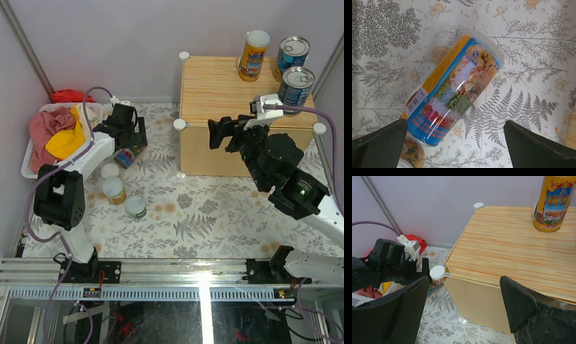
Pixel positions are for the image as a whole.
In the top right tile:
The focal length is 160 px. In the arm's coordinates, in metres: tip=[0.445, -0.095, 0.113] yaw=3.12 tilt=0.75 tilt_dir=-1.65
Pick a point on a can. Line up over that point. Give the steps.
Can: at (453, 90)
Spot straight below the gripper: (452, 113)
Gap right in the image ~ 0.001 m
Gap up in the image ~ 0.028 m
Image right, in the arm's axes = (cos(yaw), sin(yaw)) = (cos(3.12), sin(3.12)) = (-1.000, 0.022)
Image up, in the arm's axes = (-sin(yaw), cos(yaw)) = (-0.022, -1.000)
Move = gap right * image right + gap up * image up = 0.001 * (-1.000, 0.022) + 0.028 * (-0.022, -1.000) = (-0.002, -0.028) m
New position = tip + move = (0.445, -0.095) + (-0.002, -0.028) = (0.443, -0.123) m
Length of the move = sqrt((-0.002)**2 + (-0.028)**2) = 0.028 m
Already lined up (within 0.02 m)? 0.028 >= 0.02, so no
